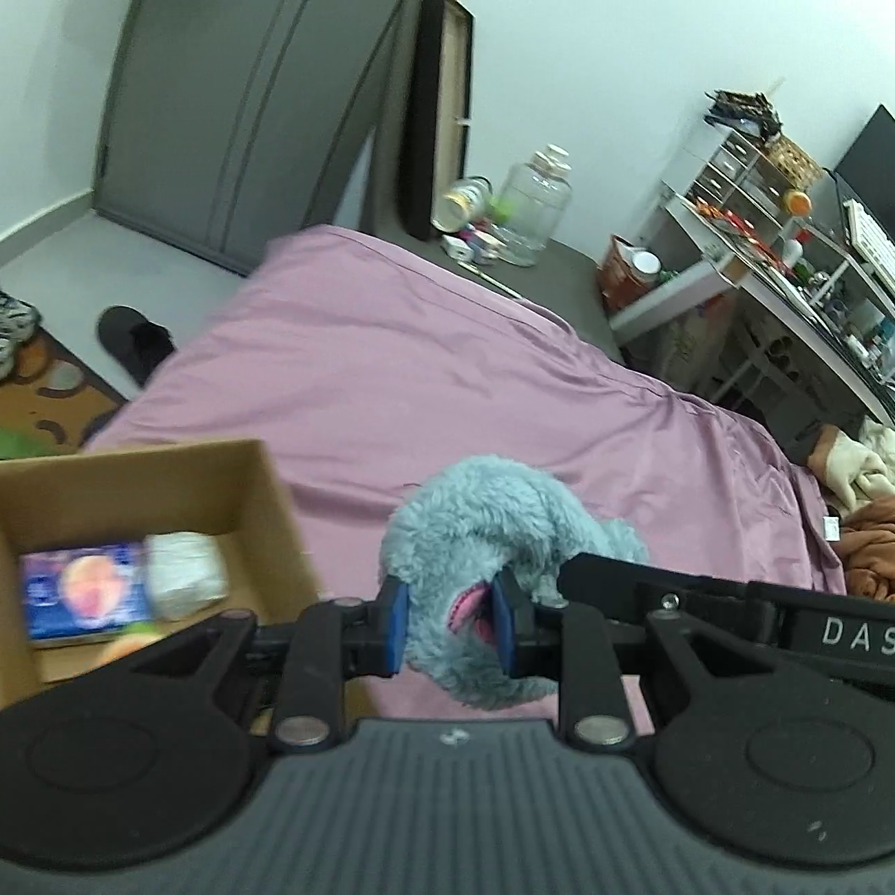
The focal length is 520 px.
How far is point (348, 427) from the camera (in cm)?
40.4
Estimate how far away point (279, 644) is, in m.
0.089
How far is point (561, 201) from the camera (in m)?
0.802
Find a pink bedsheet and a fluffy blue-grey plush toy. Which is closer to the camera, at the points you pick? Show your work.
Pink bedsheet: pixel (372, 367), depth ~ 45.6 cm
Fluffy blue-grey plush toy: pixel (491, 514), depth ~ 14.4 cm
Compare the depths: 14.4 < 45.6
Closer: fluffy blue-grey plush toy
